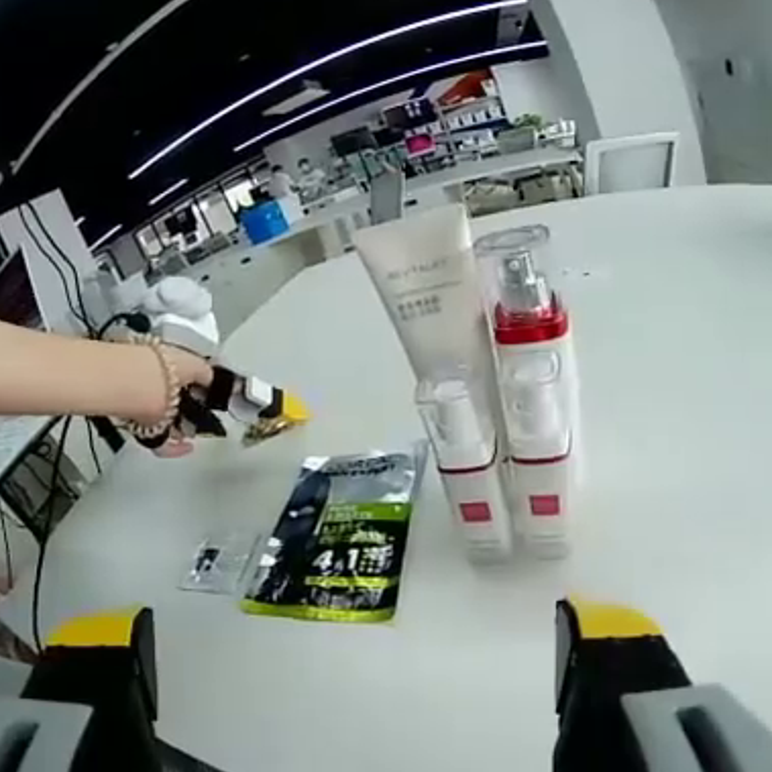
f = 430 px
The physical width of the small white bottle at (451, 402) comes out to 28mm.
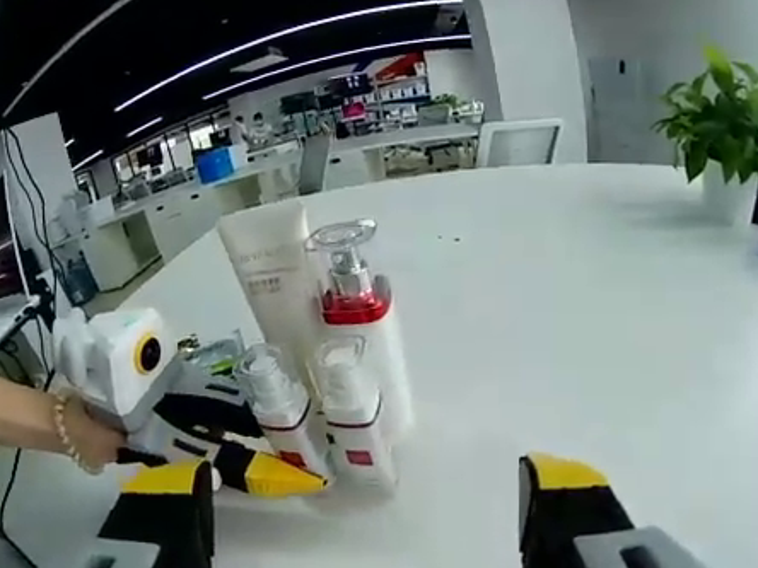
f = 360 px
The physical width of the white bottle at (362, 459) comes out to 30mm.
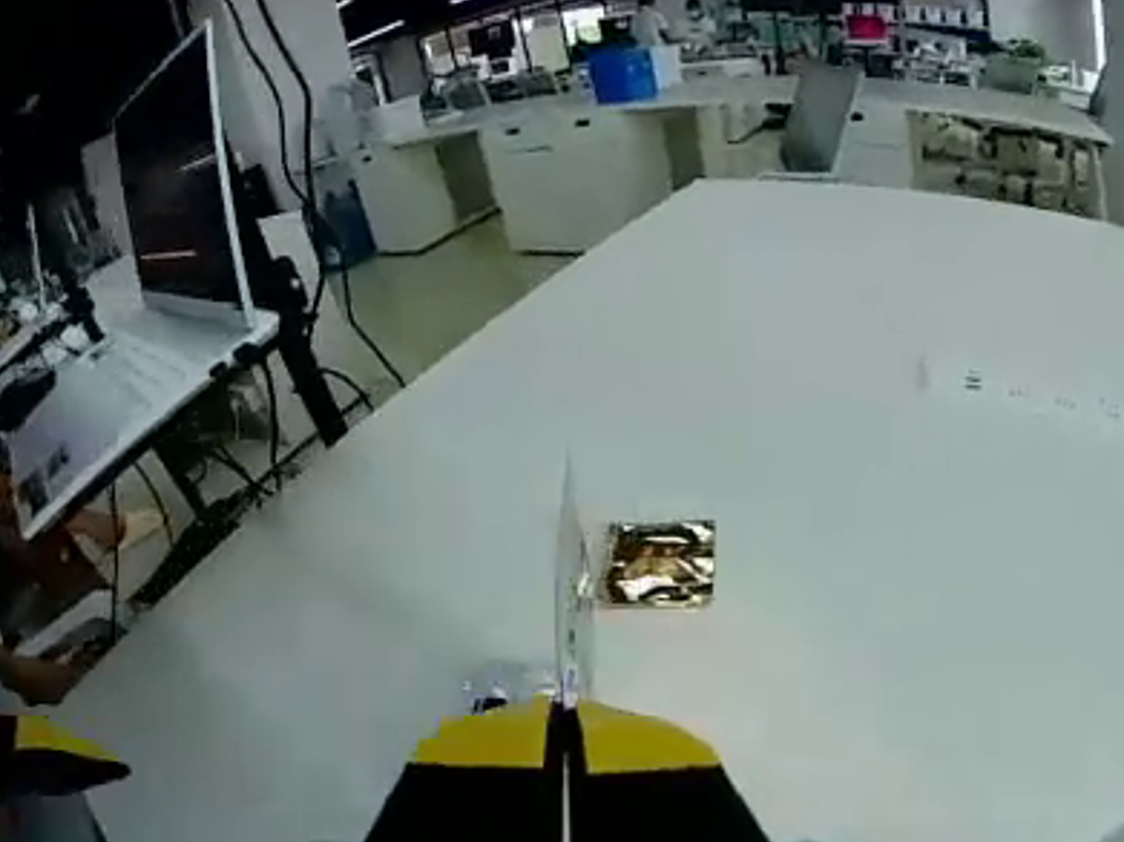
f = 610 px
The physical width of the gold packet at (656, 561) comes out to 60mm.
